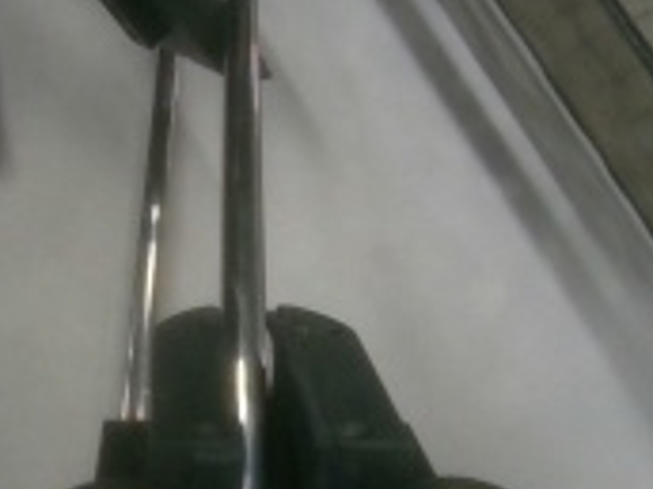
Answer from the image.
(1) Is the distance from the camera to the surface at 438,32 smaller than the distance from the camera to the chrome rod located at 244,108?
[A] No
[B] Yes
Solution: A
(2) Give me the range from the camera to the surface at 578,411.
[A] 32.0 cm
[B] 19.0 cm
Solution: B
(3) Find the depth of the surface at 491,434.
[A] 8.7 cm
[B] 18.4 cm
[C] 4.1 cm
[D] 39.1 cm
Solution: B
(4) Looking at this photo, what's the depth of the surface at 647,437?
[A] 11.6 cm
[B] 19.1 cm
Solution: B
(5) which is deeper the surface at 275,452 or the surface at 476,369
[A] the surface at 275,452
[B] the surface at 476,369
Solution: B
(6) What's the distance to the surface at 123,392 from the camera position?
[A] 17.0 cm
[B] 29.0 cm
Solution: A
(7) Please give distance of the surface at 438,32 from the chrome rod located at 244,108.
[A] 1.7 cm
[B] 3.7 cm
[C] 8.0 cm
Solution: C
